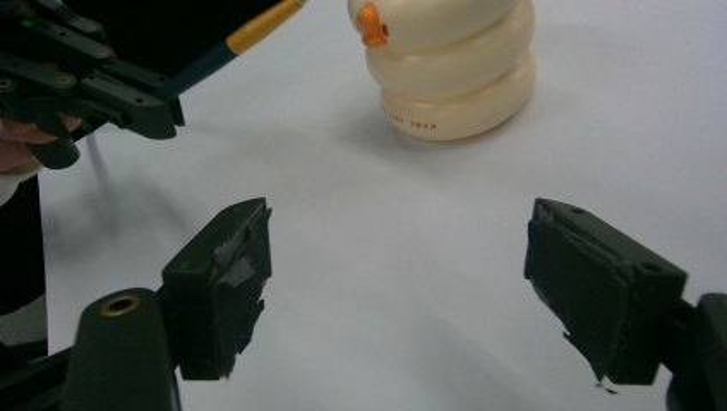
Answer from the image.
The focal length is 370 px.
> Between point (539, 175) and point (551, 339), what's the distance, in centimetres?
About 9.1 centimetres.
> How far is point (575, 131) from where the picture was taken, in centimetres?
About 21.3 centimetres.
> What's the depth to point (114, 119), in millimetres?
About 177 millimetres.
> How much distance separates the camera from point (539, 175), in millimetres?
About 201 millimetres.
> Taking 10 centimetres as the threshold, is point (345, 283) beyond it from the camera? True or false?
True.
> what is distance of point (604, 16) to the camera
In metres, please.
About 0.276 metres.
